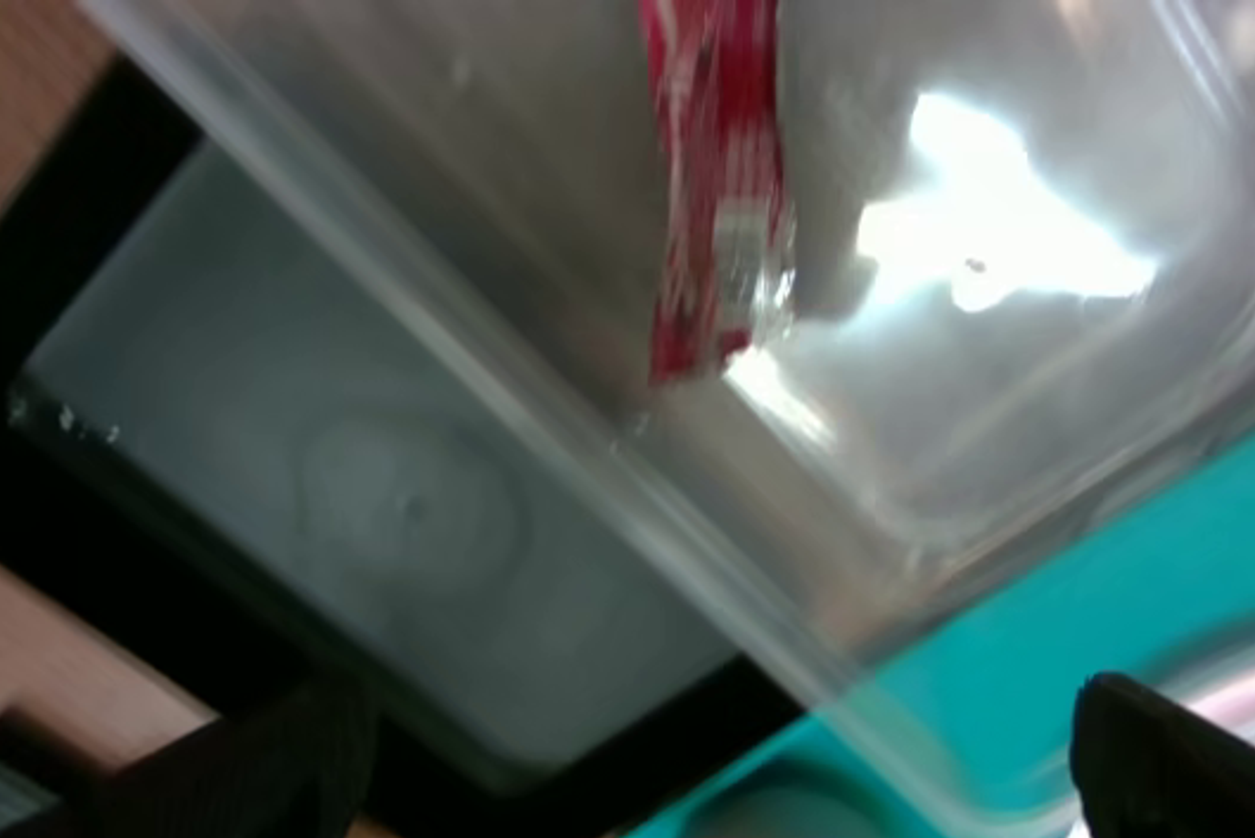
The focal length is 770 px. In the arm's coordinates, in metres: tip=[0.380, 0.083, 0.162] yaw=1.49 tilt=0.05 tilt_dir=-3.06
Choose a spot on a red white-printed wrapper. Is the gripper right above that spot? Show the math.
Red white-printed wrapper: pixel (710, 36)
Where the gripper would land: (726, 361)
Offset right in the picture ≈ -0.005 m
Offset up in the picture ≈ 0.082 m
Picture right, in the arm's axes = (cos(yaw), sin(yaw)) = (cos(1.49), sin(1.49)) = (0.081, 0.997)
Picture up, in the arm's axes = (-sin(yaw), cos(yaw)) = (-0.997, 0.081)
Move = offset right * picture right + offset up * picture up = -0.005 * (0.081, 0.997) + 0.082 * (-0.997, 0.081) = (-0.082, 0.002) m
Target = tip + move = (0.380, 0.083) + (-0.082, 0.002) = (0.298, 0.085) m
Length of the move = sqrt((-0.082)^2 + 0.002^2) = 0.082 m
Lined up (within 0.02 m)? 0.082 >= 0.02, so no
